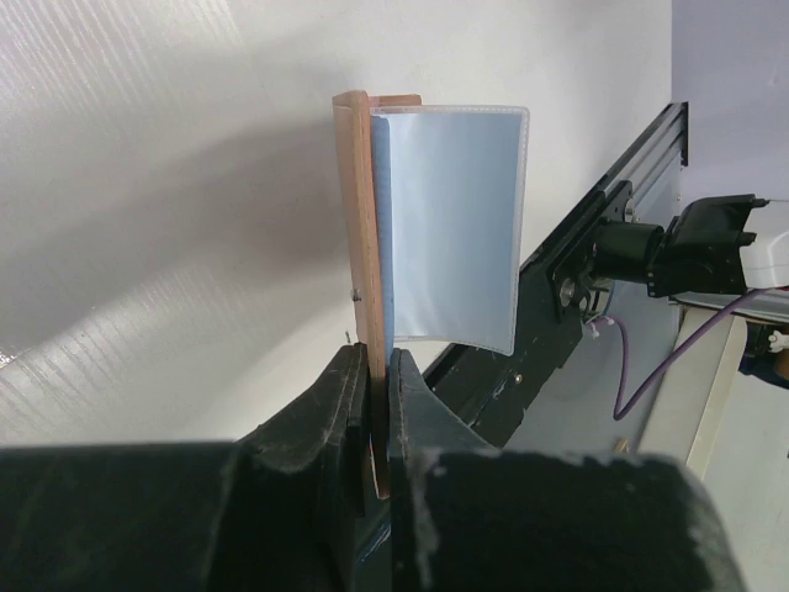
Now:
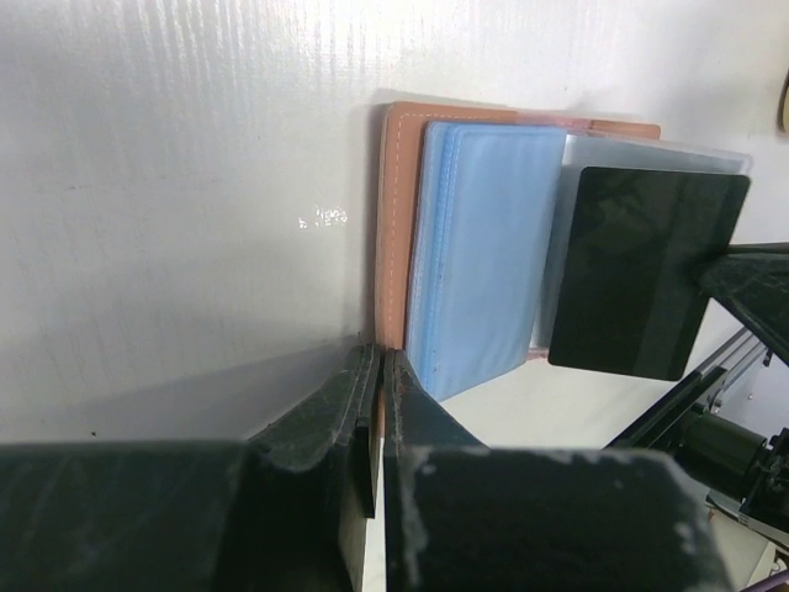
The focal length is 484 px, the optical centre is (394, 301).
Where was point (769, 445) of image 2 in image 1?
[668, 228]
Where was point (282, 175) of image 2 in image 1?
[127, 156]
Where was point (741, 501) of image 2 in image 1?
[649, 282]
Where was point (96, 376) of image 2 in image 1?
[69, 304]
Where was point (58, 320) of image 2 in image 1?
[33, 277]
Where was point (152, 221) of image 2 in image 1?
[60, 208]
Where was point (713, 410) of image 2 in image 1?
[626, 218]
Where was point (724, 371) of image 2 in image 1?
[628, 183]
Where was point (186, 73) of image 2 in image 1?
[38, 119]
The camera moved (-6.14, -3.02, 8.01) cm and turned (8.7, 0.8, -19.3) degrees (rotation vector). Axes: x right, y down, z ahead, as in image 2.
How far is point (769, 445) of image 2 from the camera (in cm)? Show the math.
In image 1: (668, 228)
Lens distortion: too large to triangulate
Estimated depth ≈ 41.7 cm
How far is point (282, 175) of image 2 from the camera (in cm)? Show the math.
In image 1: (127, 156)
Lens distortion: small
With the camera's turn undone = (127, 156) rotated by (-8.7, -0.8, 19.3) degrees = (179, 154)
Parallax in x = 179 - 282 = -103 px
Pixels from centre = 179 - 394 = -215 px
Depth = (focal length × move right - pixels from centre × move ahead) / parallax = (484 × (-6.14) - (-215) × 8.01) / (-103) = (-2971.76 - (-1722.15)) / (-103) = -1249.61 / (-103) = 12.1 cm
